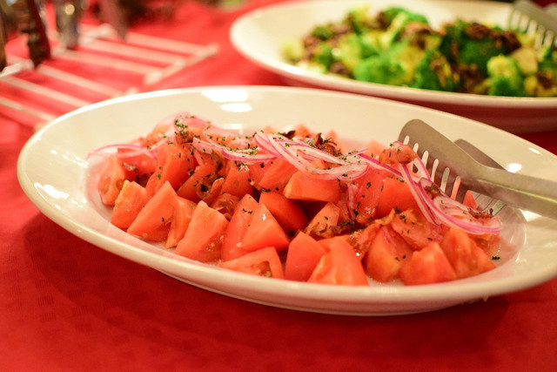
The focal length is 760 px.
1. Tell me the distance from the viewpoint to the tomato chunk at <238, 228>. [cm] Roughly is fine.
About 46 cm.
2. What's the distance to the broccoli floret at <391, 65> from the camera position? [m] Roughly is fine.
About 0.66 m.
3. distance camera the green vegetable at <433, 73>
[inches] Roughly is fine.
About 25 in.
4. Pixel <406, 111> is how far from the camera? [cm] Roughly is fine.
About 57 cm.
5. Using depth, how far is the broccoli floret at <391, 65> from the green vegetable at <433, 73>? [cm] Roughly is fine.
About 4 cm.
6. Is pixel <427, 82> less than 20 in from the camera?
No.
